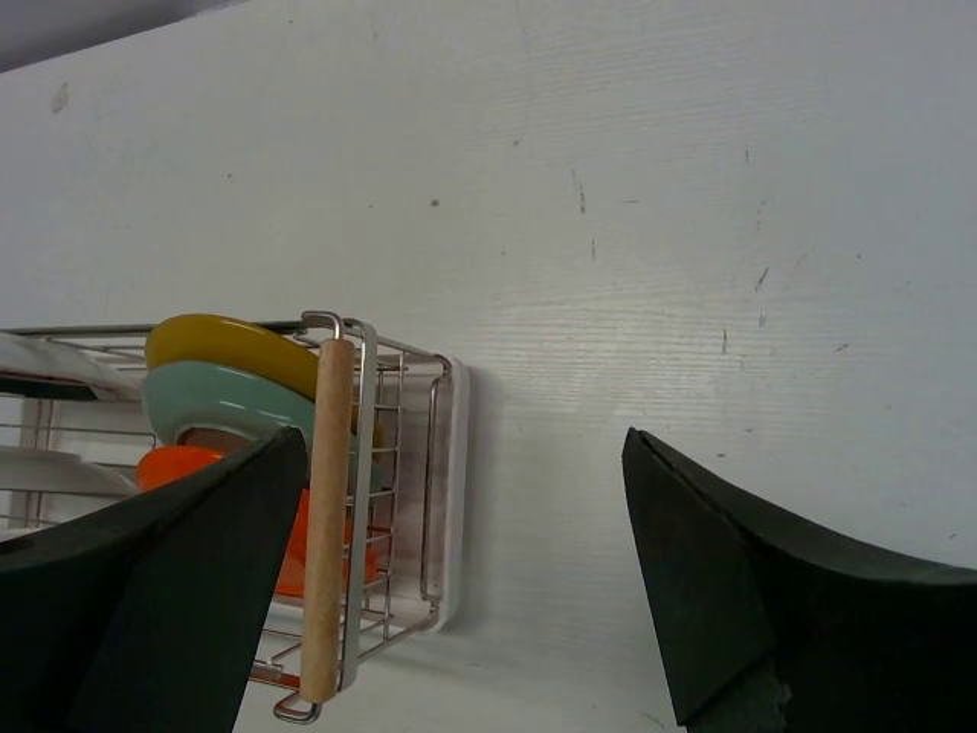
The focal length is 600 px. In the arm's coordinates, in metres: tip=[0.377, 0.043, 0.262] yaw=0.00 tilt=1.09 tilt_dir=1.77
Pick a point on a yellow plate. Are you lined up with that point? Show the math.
Yellow plate: at (194, 336)
Spot straight below the gripper: (619, 464)
Error right in the image ≈ -0.192 m
Error up in the image ≈ 0.061 m
Image right, in the arm's axes = (cos(yaw), sin(yaw)) = (cos(0.00), sin(0.00)) = (1.000, 0.000)
Image up, in the arm's axes = (-sin(yaw), cos(yaw)) = (0.000, 1.000)
Move = error right × image right + error up × image up = -0.192 × (1.000, 0.000) + 0.061 × (0.000, 1.000) = (-0.192, 0.061) m
New position = tip + move = (0.377, 0.043) + (-0.192, 0.061) = (0.185, 0.104) m
Length of the move = √((-0.192)² + 0.061²) = 0.201 m
Lined up (within 0.02 m)? 0.201 ≥ 0.02, so no
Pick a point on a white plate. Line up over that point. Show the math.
White plate: at (35, 367)
Spot straight below the gripper: (619, 464)
Error right in the image ≈ -0.325 m
Error up in the image ≈ 0.054 m
Image right, in the arm's axes = (cos(yaw), sin(yaw)) = (cos(0.00), sin(0.00)) = (1.000, 0.000)
Image up, in the arm's axes = (-sin(yaw), cos(yaw)) = (0.000, 1.000)
Move = error right × image right + error up × image up = -0.325 × (1.000, 0.000) + 0.054 × (0.000, 1.000) = (-0.325, 0.054) m
New position = tip + move = (0.377, 0.043) + (-0.325, 0.054) = (0.052, 0.097) m
Length of the move = √((-0.325)² + 0.054²) = 0.329 m
Lined up to begin with (within 0.02 m)? 0.329 ≥ 0.02, so no
